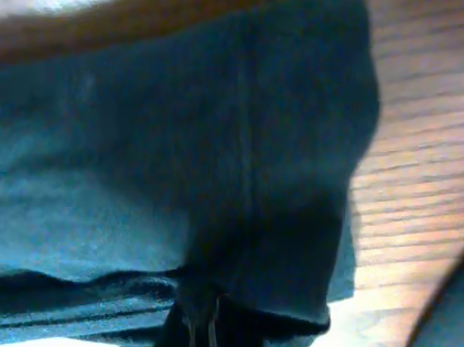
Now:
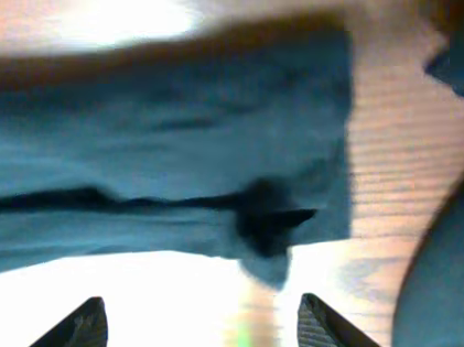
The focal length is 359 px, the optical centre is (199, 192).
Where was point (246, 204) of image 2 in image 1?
[202, 263]
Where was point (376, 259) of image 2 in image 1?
[378, 311]
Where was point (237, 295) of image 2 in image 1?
out of view
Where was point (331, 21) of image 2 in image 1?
out of view
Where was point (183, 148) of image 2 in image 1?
[98, 196]
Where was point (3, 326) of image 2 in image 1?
out of view
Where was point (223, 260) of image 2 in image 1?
hidden
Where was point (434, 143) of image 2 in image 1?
out of view
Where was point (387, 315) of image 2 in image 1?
out of view
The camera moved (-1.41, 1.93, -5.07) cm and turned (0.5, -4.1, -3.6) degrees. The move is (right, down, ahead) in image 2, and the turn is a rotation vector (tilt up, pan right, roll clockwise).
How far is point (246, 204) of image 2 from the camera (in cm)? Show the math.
Same point in image 1: (202, 263)
Lens distortion: small
With the camera's turn undone = (202, 263) rotated by (-0.5, 4.1, 3.6) degrees = (223, 267)
Disparity in y = 267 - 204 = 63 px
Pixels from centre = 267 - 192 = 75 px
Depth = (focal length * move down - pixels from centre * move ahead) / disparity = (359 * 1.93 - 75 * (-5.07)) / 63 = (692.87 - (-380.25)) / 63 = 1073.12 / 63 = 17.0 cm
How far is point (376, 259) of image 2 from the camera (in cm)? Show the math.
Same point in image 1: (378, 311)
Lens distortion: small
With the camera's turn undone = (378, 311) rotated by (-0.5, 4.1, 3.6) degrees = (404, 332)
Disparity in y = 332 - 259 = 73 px
Pixels from centre = 332 - 192 = 140 px
Depth = (focal length * move down - pixels from centre * move ahead) / disparity = (359 * 1.93 - 140 * (-5.07)) / 73 = (692.87 - (-709.8)) / 73 = 1402.67 / 73 = 19.2 cm
